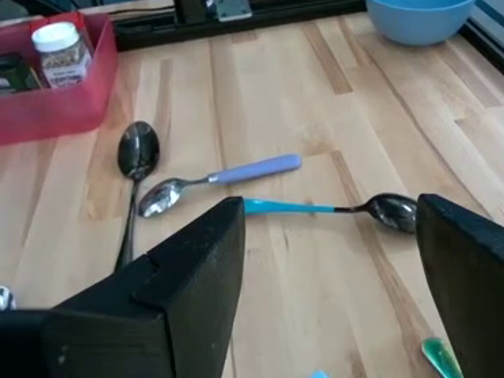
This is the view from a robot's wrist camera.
Which half of the picture (left or right) would you mask so that the green-lidded spice jar seen at (0, 75) stays visible?
Answer: right
If you read the photo like a line of English text, does the green-lidded spice jar seen at (0, 75) come before or after the middle?
Answer: before
